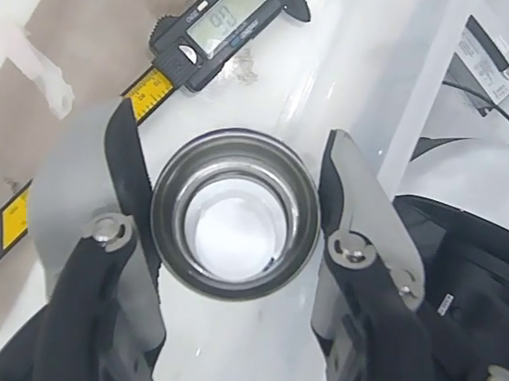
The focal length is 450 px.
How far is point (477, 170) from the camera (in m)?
0.678
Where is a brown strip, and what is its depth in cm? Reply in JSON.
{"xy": [19, 112], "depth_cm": 20.7}
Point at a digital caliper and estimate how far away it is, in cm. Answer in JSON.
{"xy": [222, 14], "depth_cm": 20.5}
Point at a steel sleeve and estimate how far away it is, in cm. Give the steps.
Position in the image: (181, 232)
Opposite edges: (234, 128), (234, 300)
Apparent size = 300 - 128 = 172 px
Physical size ≈ 4.4 cm
Distance = focal length * physical size / apparent size = 450 * 4.4 / 172 = 11.5 cm
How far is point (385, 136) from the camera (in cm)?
14.8
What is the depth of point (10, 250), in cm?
20.7
